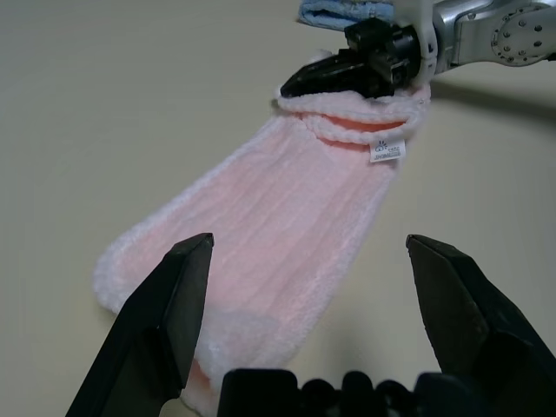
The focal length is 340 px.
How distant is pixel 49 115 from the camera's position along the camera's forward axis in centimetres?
32.6

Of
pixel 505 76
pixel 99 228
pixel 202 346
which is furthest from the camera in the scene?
pixel 505 76

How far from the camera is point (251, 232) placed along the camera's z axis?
0.717 ft

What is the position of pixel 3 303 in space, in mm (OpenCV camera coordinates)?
(-155, 51, 191)

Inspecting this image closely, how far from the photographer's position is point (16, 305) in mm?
190

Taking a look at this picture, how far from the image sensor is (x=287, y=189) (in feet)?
0.81

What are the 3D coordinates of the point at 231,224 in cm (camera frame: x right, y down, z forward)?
(-3.1, 0.8, 22.4)

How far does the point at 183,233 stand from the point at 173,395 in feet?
0.48

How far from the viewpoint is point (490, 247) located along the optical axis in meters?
0.23

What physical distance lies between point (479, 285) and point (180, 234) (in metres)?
0.18

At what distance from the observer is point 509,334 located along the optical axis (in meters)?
0.07

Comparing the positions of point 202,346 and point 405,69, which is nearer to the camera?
point 202,346

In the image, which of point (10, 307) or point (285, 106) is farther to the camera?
point (285, 106)

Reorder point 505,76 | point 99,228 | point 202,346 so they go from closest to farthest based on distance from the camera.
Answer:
point 202,346 < point 99,228 < point 505,76

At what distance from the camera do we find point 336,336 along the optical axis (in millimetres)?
182

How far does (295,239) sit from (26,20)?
0.57 meters

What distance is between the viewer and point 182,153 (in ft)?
0.94

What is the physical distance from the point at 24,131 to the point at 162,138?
0.13 metres

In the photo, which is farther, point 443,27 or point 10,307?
point 443,27

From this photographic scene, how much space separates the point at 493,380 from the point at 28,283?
23.2 cm

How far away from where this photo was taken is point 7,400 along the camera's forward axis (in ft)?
0.52

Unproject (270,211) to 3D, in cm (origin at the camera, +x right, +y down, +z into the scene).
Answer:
(-0.5, -0.1, 23.0)

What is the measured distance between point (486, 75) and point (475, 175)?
206 millimetres
